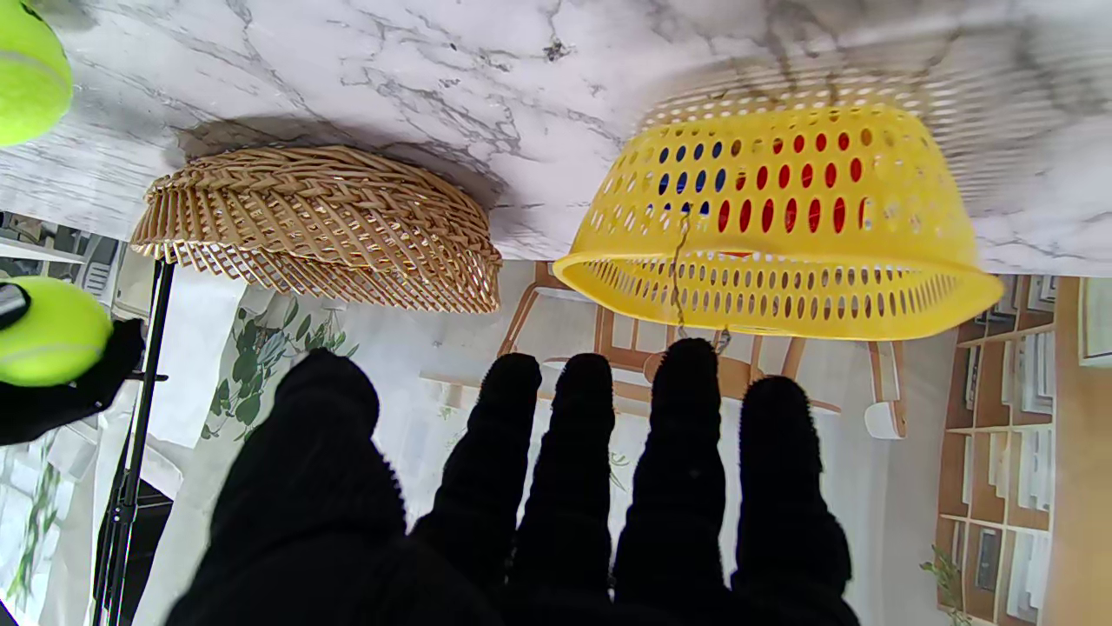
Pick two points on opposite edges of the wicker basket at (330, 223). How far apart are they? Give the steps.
True size: about 23.8 cm
Edges: (147, 197), (491, 243)
Size in pixels = sqrt((491 - 147)^2 + (243 - 197)^2) = 347 px
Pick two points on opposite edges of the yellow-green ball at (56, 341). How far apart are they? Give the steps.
True size: about 6.0 cm
Edges: (56, 280), (56, 384)
Size in pixels = 384 - 280 = 104 px
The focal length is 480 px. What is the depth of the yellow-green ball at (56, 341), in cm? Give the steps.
Distance from the camera = focal length * true size / size in pixels = 480 * 6.0 / 104 = 27.7 cm
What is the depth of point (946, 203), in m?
0.150
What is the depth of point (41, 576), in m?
1.365
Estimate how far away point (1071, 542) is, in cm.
54.5
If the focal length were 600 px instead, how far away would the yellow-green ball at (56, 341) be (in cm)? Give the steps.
Distance from the camera = focal length * true size / size in pixels = 600 * 6.0 / 104 = 34.6 cm
